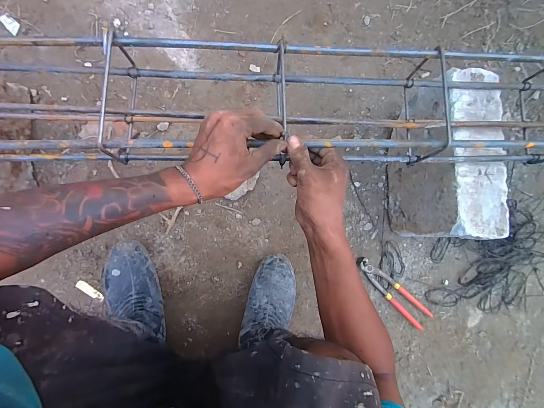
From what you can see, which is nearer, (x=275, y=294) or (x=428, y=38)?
(x=275, y=294)

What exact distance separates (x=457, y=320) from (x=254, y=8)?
0.870 meters

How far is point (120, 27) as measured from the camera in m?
0.599

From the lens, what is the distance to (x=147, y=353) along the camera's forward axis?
12.67 inches

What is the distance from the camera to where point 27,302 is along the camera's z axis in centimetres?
22.5

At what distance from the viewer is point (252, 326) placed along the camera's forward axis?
542 mm

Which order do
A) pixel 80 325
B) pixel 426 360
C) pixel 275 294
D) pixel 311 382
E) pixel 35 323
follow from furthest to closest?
pixel 426 360, pixel 275 294, pixel 80 325, pixel 35 323, pixel 311 382

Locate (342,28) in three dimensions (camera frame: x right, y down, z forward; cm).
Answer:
(16.8, -41.5, 66.0)

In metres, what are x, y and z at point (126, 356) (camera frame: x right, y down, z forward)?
(-0.146, 0.153, 0.279)

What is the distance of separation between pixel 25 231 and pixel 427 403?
85.8cm

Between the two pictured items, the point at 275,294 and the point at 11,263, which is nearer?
the point at 11,263

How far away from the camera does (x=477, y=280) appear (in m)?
0.662

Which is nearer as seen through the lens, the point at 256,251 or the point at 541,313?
the point at 256,251

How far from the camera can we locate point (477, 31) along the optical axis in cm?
71.2

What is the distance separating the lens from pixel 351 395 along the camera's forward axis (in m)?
0.210

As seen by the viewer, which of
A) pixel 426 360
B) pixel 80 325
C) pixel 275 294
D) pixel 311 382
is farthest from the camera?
pixel 426 360

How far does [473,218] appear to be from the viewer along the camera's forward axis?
0.452 m

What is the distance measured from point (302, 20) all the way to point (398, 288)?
65.5 cm

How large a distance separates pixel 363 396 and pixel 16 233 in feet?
0.940

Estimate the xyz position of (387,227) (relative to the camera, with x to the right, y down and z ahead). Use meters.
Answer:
(0.269, 0.054, 0.647)

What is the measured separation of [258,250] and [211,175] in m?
0.367

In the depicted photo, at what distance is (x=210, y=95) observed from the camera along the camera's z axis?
2.027 feet

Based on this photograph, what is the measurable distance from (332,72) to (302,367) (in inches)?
24.75
